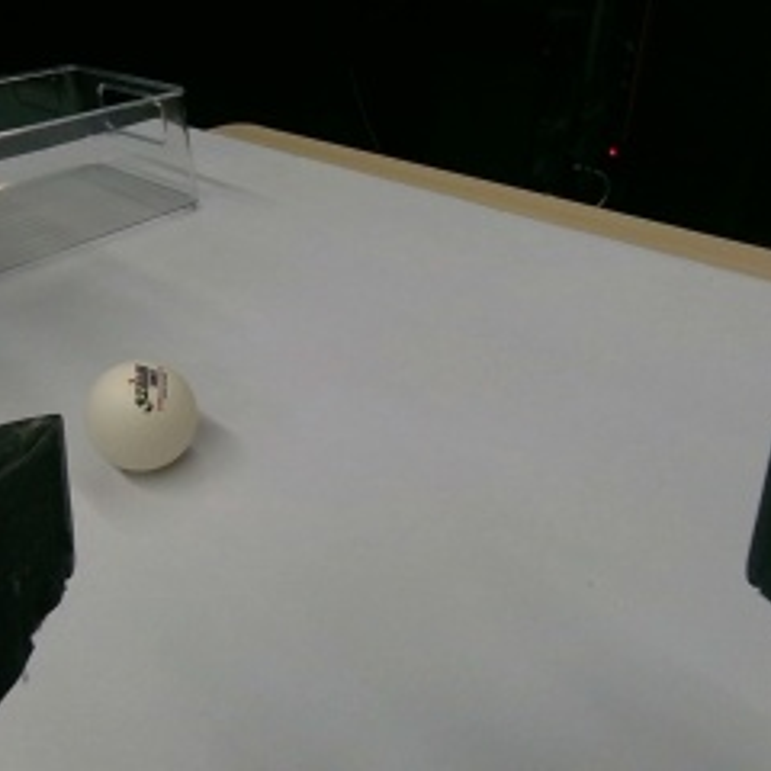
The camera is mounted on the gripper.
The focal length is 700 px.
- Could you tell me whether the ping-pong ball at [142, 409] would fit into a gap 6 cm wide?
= Yes.
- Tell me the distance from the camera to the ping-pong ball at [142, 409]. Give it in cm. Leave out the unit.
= 23.7
